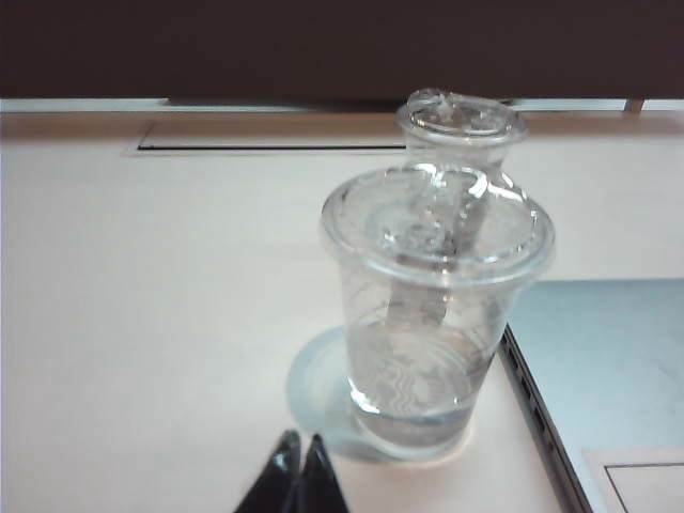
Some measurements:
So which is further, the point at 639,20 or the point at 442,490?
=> point at 639,20
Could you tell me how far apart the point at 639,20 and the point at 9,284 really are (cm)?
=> 79.5
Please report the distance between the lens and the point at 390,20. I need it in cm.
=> 63.3
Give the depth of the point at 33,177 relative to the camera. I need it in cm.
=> 51.3
